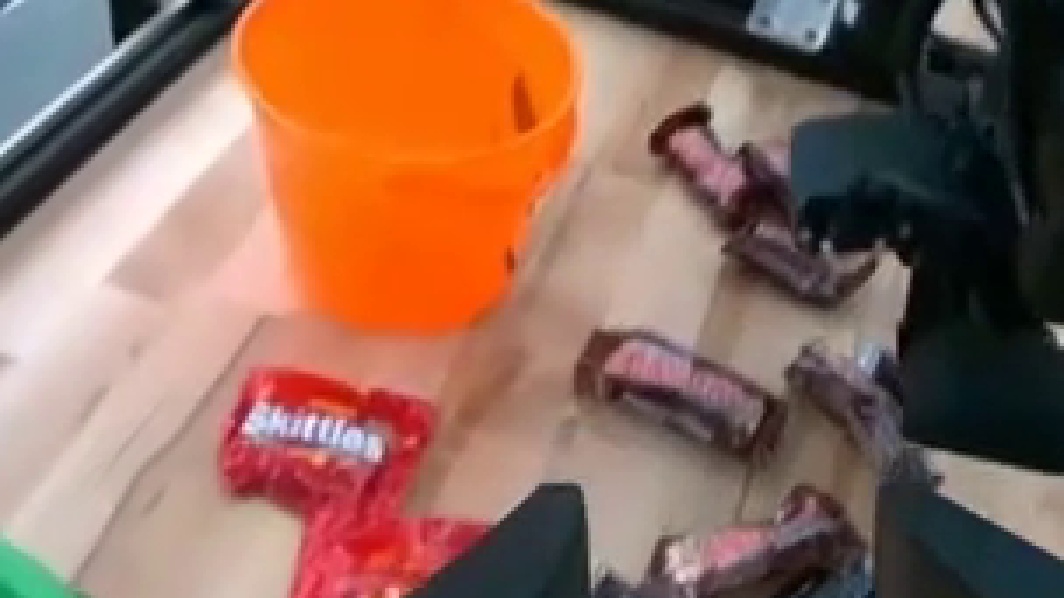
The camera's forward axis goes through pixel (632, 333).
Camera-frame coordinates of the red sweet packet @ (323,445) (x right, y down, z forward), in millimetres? (-125, 46, 459)
